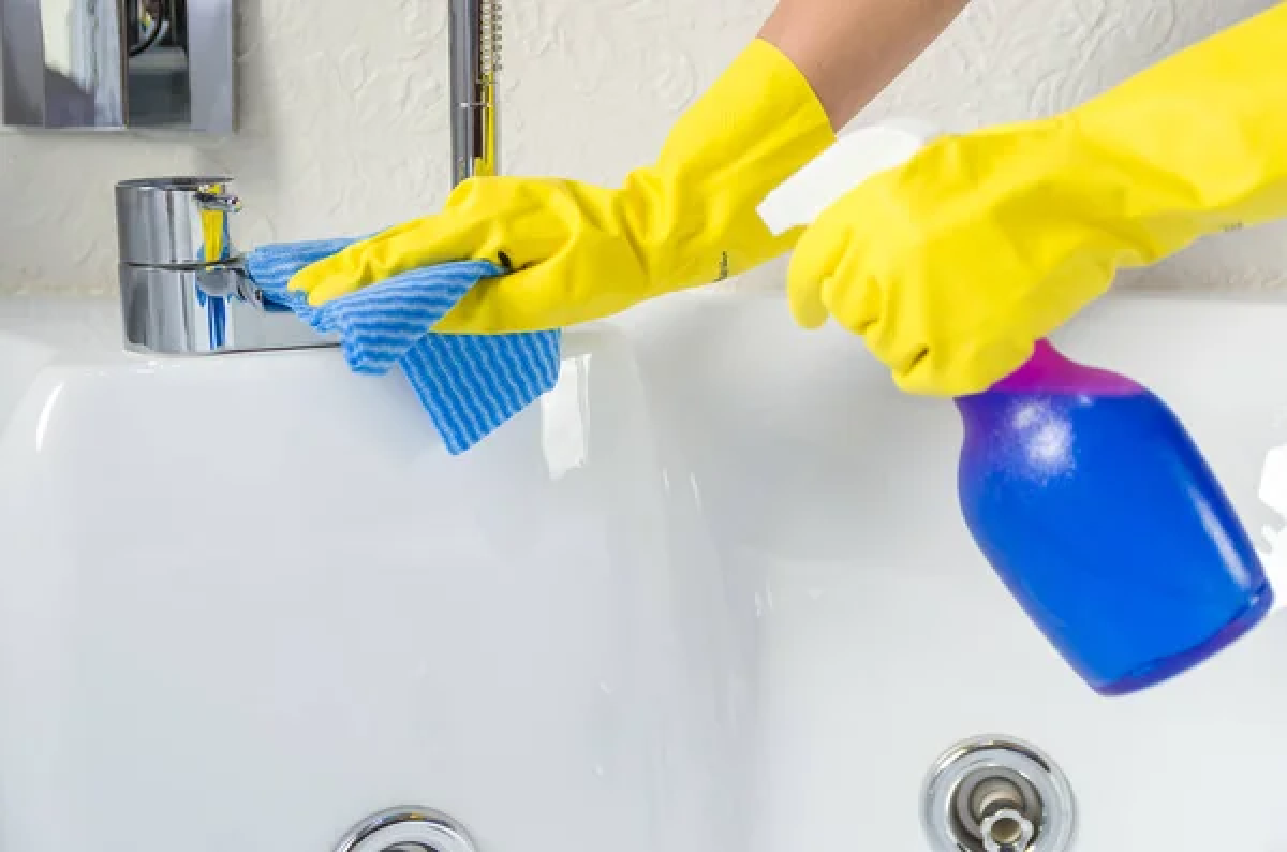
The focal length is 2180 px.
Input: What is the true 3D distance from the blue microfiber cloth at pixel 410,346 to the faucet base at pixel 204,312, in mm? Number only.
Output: 111
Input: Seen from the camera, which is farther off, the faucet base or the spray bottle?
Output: faucet base
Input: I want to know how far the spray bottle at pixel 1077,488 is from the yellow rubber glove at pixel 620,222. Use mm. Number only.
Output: 278
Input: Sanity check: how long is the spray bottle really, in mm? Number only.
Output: 257
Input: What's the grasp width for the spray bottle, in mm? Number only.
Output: 95
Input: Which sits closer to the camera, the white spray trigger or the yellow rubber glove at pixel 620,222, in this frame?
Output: white spray trigger
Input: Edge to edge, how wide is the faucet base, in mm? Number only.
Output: 42
